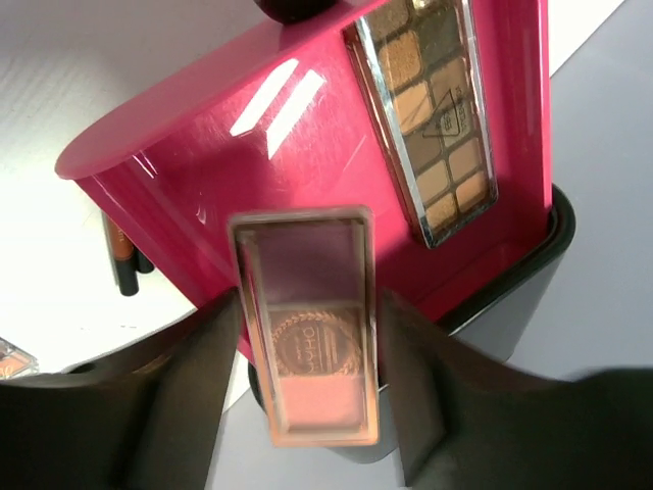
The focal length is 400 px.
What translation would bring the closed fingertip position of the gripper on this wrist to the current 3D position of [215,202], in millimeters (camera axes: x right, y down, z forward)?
(-36, -35, 5)

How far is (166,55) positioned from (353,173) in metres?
0.126

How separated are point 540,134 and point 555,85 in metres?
0.310

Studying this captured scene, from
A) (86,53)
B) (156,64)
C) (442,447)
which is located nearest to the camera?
(442,447)

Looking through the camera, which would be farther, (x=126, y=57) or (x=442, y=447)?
(x=126, y=57)

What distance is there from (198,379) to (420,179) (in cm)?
13.9

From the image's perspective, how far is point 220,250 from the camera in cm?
16.5

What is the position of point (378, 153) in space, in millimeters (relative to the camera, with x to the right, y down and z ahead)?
(23, -43, 176)

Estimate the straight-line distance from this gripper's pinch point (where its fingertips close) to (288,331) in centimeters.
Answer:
1.5

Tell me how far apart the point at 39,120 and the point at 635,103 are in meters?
0.484

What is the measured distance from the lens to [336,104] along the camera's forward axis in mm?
156

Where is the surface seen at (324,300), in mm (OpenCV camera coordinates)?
(-1, 17, 138)

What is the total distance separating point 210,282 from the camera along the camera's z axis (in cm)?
15.6

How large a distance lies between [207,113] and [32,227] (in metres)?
0.167

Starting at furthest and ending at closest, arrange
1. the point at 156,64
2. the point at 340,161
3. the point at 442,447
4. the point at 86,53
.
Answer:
the point at 156,64 > the point at 86,53 > the point at 340,161 > the point at 442,447

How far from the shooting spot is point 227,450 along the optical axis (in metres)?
0.541

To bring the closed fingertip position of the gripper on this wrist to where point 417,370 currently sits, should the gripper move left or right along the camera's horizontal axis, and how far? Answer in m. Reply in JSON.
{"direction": "right", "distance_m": 0.025}

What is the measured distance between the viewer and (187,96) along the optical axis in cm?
11.0

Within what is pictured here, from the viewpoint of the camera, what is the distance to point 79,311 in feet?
0.962

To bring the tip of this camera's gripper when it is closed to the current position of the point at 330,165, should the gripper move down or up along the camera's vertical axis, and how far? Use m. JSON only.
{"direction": "up", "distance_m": 0.052}

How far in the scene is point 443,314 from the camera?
0.200 meters

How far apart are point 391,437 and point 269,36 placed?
0.252m

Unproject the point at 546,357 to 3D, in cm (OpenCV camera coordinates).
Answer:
(20.1, 9.8, 36.3)

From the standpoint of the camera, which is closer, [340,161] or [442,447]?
[442,447]

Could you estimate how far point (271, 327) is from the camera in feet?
0.471

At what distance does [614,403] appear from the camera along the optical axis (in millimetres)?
32

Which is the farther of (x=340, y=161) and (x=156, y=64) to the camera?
(x=156, y=64)
